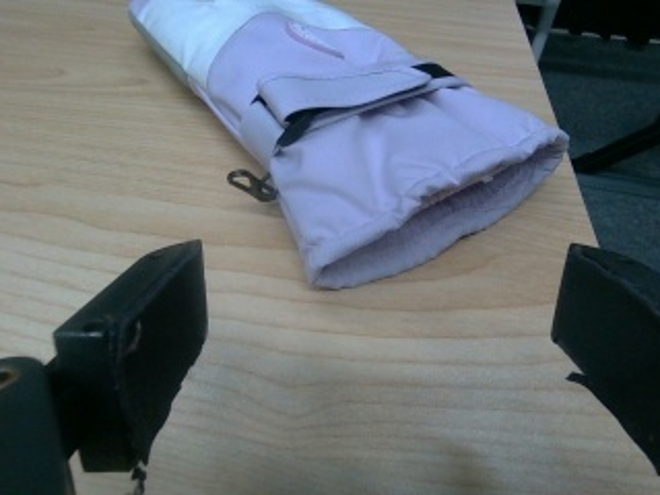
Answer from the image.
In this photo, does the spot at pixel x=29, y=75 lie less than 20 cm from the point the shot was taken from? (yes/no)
No.
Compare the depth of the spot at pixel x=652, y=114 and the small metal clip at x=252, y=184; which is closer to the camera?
The small metal clip at x=252, y=184.
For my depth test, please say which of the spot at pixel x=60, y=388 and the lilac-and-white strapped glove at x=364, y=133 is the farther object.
The lilac-and-white strapped glove at x=364, y=133.
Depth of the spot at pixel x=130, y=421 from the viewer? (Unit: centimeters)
Approximately 6.5 cm.
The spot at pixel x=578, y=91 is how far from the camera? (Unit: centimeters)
Approximately 159.7 cm.
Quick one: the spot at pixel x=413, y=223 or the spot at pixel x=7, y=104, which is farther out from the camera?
The spot at pixel x=7, y=104.
